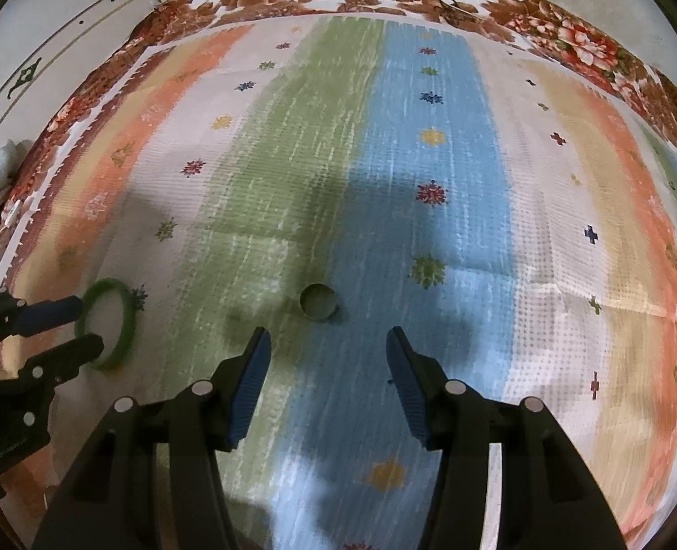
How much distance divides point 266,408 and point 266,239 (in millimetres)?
102

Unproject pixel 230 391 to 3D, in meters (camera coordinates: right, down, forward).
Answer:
(-0.033, 0.036, 0.076)

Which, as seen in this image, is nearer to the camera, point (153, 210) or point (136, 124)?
point (153, 210)

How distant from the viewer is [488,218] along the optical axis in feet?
0.544

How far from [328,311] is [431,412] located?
9.1cm

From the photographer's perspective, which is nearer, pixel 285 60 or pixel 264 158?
pixel 264 158

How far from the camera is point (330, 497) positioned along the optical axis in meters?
0.116

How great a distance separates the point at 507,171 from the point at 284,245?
0.178 metres

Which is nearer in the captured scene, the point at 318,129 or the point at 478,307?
the point at 478,307

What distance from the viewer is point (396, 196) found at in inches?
6.97

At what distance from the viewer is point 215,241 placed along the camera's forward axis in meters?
0.175

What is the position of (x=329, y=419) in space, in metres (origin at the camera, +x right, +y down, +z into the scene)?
(-0.004, 0.076, 0.133)

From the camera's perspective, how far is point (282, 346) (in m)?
0.149

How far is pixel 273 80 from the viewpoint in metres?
0.240

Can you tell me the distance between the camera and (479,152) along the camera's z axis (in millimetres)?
186

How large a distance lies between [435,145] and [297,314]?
16.2 cm

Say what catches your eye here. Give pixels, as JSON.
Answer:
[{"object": "small silver ring", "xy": [318, 301]}]

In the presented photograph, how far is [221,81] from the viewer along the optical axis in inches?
9.88
